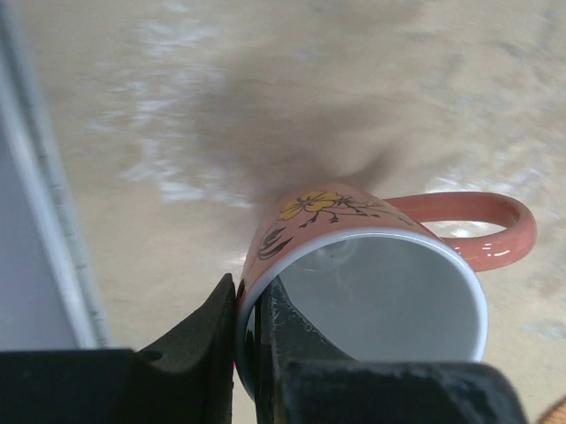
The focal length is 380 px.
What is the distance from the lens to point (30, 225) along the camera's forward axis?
0.235 metres

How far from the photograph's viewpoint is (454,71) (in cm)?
19.4

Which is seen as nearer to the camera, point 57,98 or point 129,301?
point 57,98

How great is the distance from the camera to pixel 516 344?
0.841 feet

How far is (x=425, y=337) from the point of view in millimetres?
139

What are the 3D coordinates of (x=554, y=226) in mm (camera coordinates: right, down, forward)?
(161, 9, 228)

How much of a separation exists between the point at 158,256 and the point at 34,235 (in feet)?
0.301

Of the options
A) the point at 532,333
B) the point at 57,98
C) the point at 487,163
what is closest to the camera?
the point at 57,98

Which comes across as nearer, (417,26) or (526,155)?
(417,26)

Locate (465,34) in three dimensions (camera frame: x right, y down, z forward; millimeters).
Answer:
(89, -87, 188)

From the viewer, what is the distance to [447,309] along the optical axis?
5.24 inches

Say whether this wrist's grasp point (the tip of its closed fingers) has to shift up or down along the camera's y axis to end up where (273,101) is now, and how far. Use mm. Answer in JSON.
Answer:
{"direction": "up", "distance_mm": 82}

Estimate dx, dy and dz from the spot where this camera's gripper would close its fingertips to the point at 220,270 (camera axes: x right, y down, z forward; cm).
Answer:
(-2.5, 0.8, 7.3)

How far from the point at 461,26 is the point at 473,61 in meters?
0.018

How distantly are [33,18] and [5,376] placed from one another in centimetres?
19.5

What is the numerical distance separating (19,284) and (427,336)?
9.09 inches

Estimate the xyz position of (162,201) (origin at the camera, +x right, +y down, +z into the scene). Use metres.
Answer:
(-0.065, -0.005, 0.204)

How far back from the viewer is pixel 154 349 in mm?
76

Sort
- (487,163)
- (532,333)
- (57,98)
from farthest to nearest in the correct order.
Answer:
(532,333) > (487,163) > (57,98)

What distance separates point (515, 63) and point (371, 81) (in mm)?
74

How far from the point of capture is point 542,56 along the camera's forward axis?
0.194 m

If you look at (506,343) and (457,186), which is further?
(506,343)

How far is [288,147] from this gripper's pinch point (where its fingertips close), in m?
0.081

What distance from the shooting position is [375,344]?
0.152 meters

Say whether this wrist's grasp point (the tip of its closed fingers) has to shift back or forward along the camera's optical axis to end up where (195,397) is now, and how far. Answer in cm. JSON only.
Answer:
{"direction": "back", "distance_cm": 10.3}

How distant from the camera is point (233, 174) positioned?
0.202 metres

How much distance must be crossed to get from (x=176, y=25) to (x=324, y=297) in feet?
0.476
